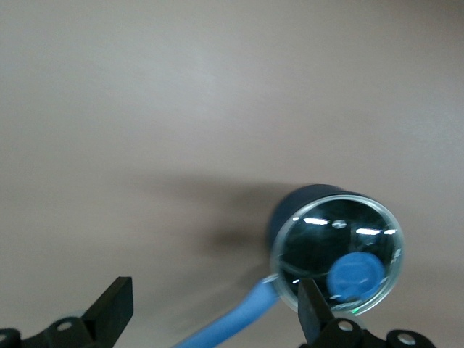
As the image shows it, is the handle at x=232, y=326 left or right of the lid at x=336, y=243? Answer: left
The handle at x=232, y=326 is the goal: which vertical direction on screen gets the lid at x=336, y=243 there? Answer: down
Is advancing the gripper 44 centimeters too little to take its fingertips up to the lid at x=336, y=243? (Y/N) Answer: N
